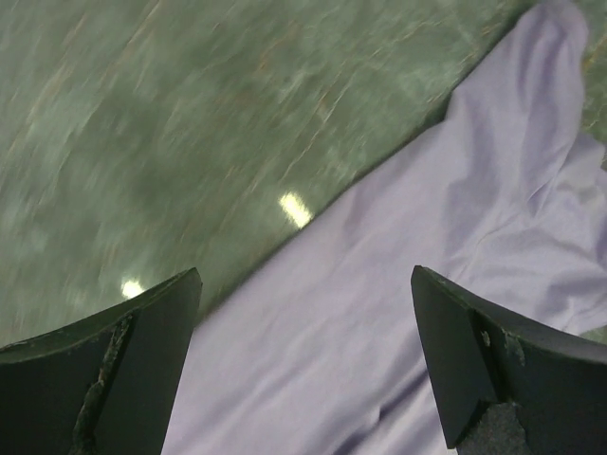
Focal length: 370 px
The real-world distance between the point at [394, 81] and the point at [207, 329] is approximately 8.5 in.
The camera sees the point at [394, 81] at a depth of 10.7 in.
The point at [248, 378] is at a depth of 9.8 in.
The depth of the point at [257, 371] is 9.9 in.
The point at [56, 142] sits 8.3 in from the camera.
From where the picture was taken, the point at [164, 421] is about 4.4 in away.
The actual distance between the point at [164, 421] and the point at [257, 371] is close to 5.7 in.
The point at [436, 254] appears at a camera distance of 11.2 in.
